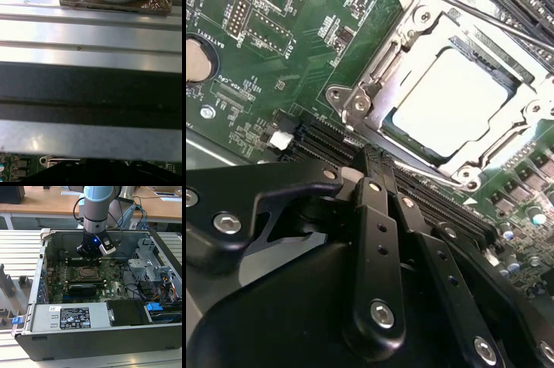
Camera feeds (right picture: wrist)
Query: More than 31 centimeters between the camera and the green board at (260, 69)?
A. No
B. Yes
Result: A
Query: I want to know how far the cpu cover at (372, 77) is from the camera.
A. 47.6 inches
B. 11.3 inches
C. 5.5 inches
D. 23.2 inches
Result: C
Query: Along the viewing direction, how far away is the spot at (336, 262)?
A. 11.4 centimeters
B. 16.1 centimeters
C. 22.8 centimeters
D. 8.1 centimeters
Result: D
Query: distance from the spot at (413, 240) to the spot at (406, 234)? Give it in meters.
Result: 0.004 meters
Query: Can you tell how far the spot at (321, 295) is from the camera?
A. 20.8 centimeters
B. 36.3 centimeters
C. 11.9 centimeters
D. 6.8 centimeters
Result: D
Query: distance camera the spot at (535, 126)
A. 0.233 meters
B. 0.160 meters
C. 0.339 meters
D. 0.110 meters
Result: B
